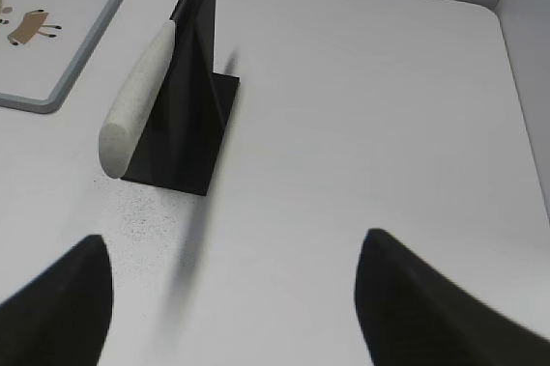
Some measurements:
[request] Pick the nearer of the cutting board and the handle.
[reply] The handle
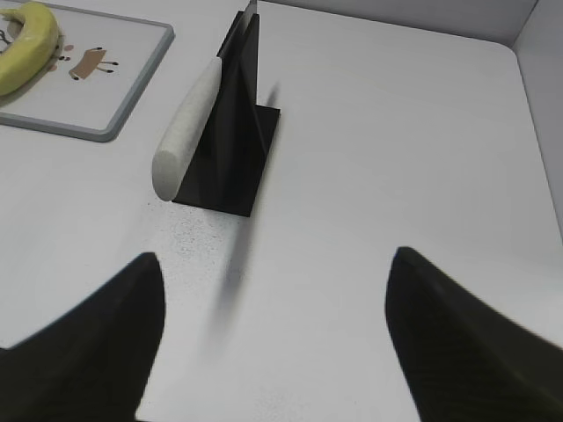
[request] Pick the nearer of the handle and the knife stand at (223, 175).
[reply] The handle
